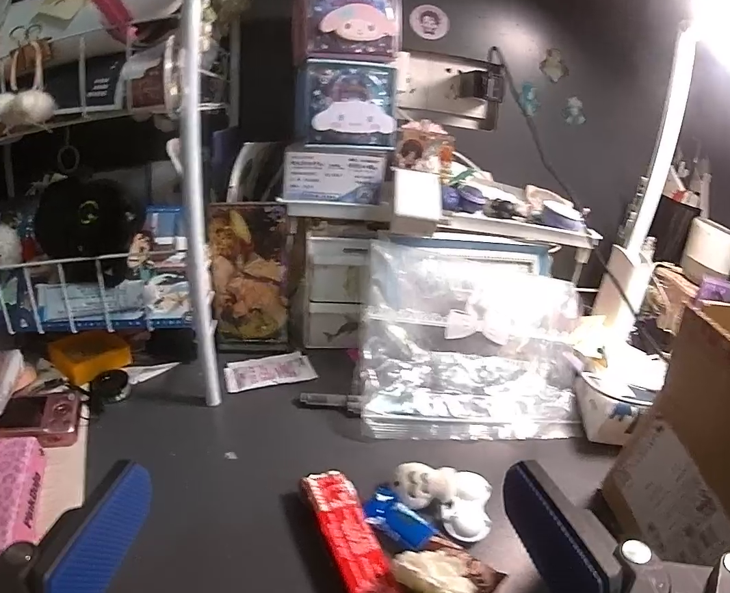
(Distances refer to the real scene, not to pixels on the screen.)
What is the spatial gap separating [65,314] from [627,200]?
2.507 ft

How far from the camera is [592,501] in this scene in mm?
285

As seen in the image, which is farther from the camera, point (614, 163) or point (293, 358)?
point (614, 163)

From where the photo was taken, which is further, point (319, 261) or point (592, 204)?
point (592, 204)

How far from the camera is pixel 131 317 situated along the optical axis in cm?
31.9

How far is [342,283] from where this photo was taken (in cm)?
42.0

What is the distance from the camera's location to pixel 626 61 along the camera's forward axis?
0.49 m

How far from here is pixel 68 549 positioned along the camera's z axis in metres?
0.06

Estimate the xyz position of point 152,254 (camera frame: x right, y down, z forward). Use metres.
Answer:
(-0.184, -0.040, 0.334)

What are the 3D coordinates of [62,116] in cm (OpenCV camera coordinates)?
(-22.3, -14.6, 23.7)

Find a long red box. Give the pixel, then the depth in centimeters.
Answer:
[353,550], 22.3 centimeters

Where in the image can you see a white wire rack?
[55, 185]

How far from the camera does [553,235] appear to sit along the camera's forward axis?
0.42 metres

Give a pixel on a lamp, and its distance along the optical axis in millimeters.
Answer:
[664, 165], 408 millimeters

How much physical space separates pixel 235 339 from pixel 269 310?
0.05 meters

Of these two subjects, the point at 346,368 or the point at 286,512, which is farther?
the point at 346,368

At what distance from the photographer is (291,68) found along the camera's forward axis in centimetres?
46.3

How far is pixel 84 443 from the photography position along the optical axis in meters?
0.28

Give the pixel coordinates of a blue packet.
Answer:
(401, 521)

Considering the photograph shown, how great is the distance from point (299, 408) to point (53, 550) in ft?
1.03
